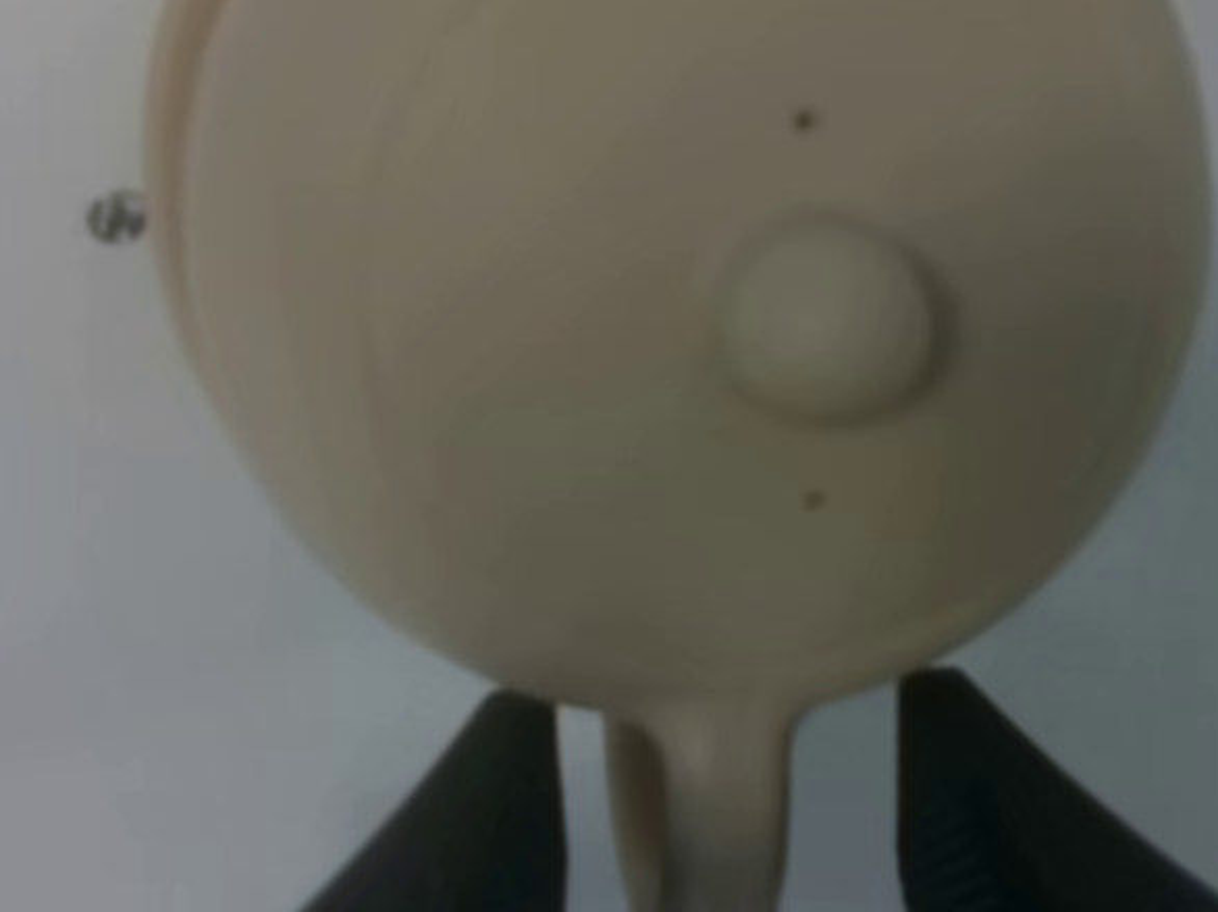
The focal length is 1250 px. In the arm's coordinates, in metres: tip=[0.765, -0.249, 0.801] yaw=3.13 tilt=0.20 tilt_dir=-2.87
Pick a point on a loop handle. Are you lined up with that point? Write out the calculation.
Loop handle: at (697, 807)
Going straight down, the gripper lands at: (709, 742)
Error right in the image: about -0.005 m
Error up in the image: about 0.008 m (measured parallel to the ground, though from here the point appears below the landing spot)
Image right, in the arm's axes = (cos(yaw), sin(yaw)) = (cos(3.13), sin(3.13)) = (-1.000, 0.012)
Image up, in the arm's axes = (-sin(yaw), cos(yaw)) = (-0.012, -1.000)
Move = error right * image right + error up * image up = -0.005 * (-1.000, 0.012) + 0.008 * (-0.012, -1.000) = (0.005, -0.008) m
Target = tip + move = (0.765, -0.249) + (0.005, -0.008) = (0.770, -0.257) m
Distance to move = sqrt(0.005^2 + (-0.008)^2) = 0.009 m
Lined up (within 0.02 m)? 0.009 < 0.02, so yes
